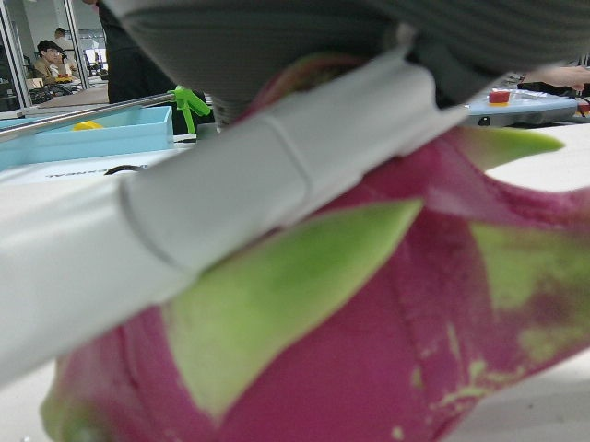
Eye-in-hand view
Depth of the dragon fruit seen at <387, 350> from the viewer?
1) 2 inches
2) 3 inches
2
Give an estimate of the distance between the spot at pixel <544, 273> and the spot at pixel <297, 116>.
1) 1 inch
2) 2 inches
2
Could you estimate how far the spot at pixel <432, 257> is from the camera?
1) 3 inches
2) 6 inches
1
